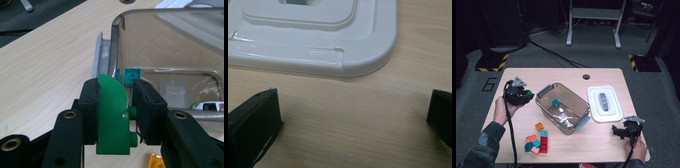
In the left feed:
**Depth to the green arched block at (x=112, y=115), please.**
Looks like 0.09 m.

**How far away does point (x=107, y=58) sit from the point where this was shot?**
That's 0.21 m.

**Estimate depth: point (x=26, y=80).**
It's roughly 0.33 m from the lens.

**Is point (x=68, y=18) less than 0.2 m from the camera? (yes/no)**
No

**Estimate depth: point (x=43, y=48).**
0.37 m or so.

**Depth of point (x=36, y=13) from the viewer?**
Its depth is about 1.43 m.

